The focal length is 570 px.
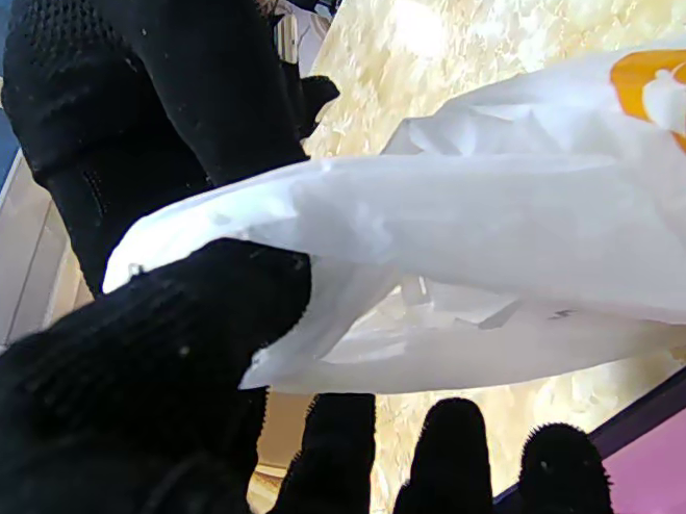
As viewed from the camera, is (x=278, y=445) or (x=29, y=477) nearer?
(x=29, y=477)

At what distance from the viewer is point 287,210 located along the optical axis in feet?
0.339

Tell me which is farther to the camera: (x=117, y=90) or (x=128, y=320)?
(x=117, y=90)

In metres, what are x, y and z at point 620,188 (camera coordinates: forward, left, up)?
(0.127, -0.056, 0.014)

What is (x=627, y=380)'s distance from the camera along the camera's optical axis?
274 mm

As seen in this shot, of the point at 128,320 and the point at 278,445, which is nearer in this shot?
the point at 128,320

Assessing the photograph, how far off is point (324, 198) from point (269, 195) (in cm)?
1.0

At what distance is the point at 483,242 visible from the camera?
116 mm

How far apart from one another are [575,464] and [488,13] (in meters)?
0.395

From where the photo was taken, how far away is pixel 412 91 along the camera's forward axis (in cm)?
53.9

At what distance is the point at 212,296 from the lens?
0.267 ft

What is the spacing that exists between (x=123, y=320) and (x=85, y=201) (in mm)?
91

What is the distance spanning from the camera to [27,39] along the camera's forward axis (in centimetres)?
13.6

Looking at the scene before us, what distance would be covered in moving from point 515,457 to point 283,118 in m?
0.259

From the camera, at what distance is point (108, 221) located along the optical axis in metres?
0.150

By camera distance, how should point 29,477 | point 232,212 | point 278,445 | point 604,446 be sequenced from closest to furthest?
point 29,477
point 232,212
point 604,446
point 278,445

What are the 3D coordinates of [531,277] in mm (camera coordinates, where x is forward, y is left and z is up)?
(123, -38, -4)

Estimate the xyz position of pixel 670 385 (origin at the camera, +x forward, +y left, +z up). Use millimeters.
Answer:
(179, -94, -38)

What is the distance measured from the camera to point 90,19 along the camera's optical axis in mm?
130

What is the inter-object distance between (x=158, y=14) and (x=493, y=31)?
0.373 meters

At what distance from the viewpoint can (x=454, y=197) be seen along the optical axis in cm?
11.2

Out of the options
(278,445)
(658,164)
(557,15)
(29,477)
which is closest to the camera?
(29,477)

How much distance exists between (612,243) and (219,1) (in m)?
0.100
